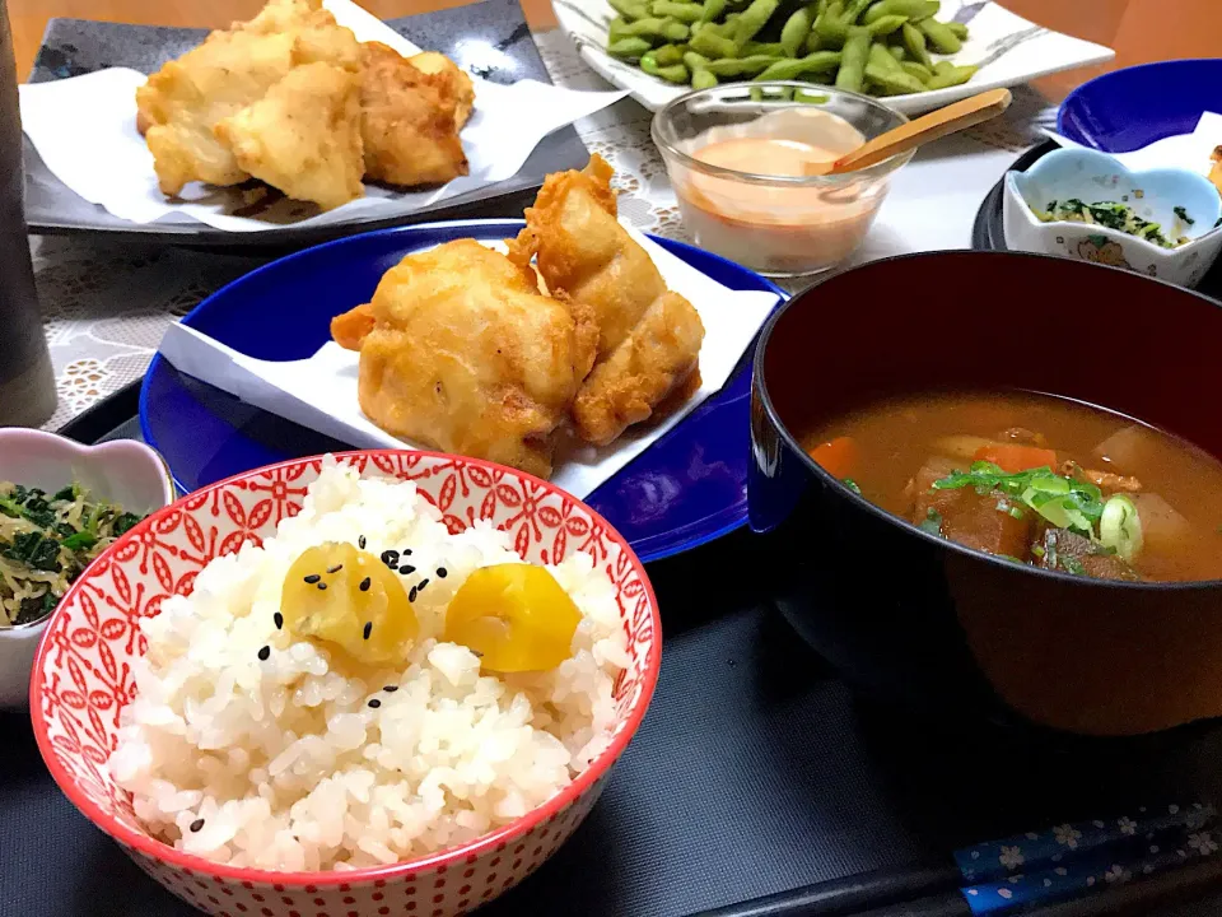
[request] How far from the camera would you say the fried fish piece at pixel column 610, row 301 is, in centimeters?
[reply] The camera is separated from the fried fish piece at pixel column 610, row 301 by 44.3 centimetres.
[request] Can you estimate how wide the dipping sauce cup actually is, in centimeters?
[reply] For the dipping sauce cup, the width is 9.0 centimetres.
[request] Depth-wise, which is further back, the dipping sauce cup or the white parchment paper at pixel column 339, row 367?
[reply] Of the dipping sauce cup and the white parchment paper at pixel column 339, row 367, the more remote from the camera is the dipping sauce cup.
